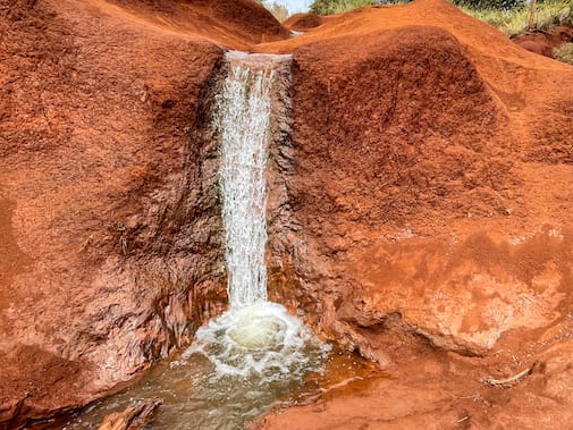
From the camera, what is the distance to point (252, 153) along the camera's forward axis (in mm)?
5737

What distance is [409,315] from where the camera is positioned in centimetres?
424

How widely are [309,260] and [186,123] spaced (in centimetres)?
263

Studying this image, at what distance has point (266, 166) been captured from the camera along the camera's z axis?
18.9 ft

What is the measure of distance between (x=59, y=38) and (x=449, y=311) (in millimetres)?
6294

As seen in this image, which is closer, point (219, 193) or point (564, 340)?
point (564, 340)

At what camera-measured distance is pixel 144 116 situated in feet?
17.3

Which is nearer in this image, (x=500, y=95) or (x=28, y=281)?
(x=28, y=281)

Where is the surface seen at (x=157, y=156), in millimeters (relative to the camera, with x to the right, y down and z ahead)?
(-1665, -822, 5195)

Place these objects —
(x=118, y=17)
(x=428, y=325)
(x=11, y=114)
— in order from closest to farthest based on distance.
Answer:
(x=428, y=325), (x=11, y=114), (x=118, y=17)

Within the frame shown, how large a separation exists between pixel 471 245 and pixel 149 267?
399cm

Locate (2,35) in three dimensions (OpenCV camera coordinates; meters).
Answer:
(-3.52, -2.32, 5.12)

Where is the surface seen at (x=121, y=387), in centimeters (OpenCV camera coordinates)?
(-158, 170, 415)

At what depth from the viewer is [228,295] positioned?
532cm

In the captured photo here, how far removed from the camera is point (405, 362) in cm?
410

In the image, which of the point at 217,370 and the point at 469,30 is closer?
the point at 217,370

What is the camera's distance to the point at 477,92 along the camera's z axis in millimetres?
4884

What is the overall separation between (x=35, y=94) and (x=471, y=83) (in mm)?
5849

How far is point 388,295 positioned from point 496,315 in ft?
4.06

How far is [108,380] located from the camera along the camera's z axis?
4170 millimetres

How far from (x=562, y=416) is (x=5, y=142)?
6137mm

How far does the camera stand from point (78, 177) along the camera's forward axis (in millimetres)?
4889

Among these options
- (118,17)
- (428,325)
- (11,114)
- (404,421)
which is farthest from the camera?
(118,17)
